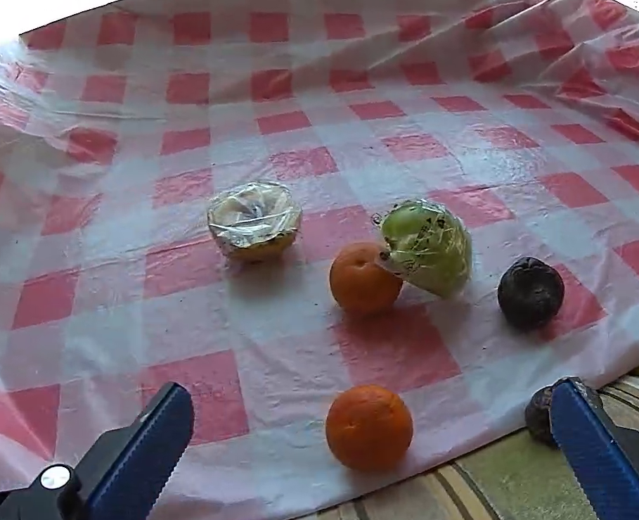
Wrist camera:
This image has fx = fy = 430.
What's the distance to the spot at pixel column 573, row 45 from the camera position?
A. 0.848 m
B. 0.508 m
B
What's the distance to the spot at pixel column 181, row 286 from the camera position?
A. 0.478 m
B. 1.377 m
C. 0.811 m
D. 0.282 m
D
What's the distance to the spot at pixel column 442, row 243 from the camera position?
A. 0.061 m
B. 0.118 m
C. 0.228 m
C
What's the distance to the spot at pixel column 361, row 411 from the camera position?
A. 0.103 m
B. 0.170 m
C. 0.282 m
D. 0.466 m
B
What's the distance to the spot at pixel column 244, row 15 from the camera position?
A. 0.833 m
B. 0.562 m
B
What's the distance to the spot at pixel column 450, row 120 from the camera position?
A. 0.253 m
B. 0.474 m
B
